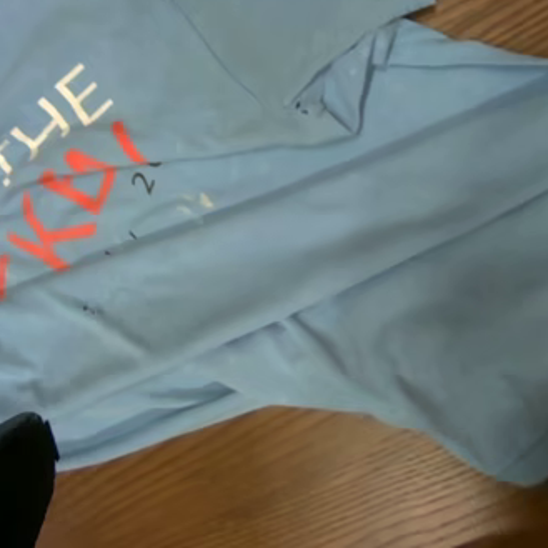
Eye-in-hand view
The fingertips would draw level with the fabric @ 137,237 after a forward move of 23.3 cm.
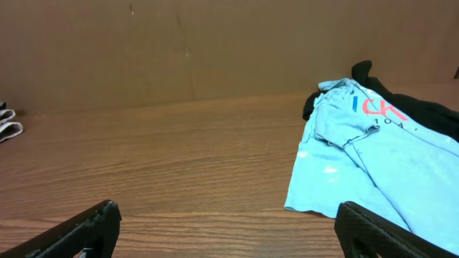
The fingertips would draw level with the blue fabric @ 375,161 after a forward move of 20.9 cm.
